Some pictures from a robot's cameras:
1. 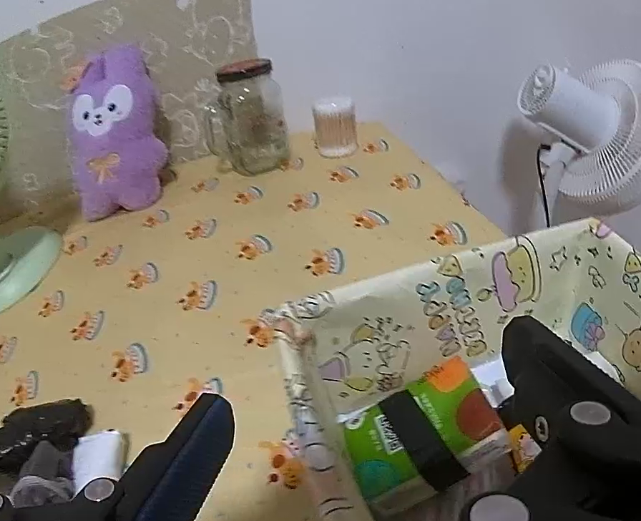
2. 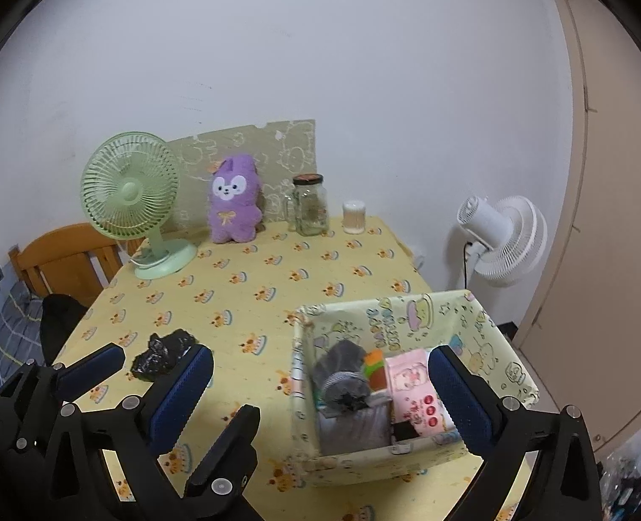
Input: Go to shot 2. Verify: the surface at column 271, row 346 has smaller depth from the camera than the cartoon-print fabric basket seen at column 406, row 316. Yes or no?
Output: No
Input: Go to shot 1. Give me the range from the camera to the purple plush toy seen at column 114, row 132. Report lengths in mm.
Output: About 499 mm
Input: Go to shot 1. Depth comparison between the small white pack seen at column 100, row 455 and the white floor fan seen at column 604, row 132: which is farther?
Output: The white floor fan
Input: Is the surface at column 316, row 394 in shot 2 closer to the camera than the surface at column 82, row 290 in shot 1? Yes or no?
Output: Yes
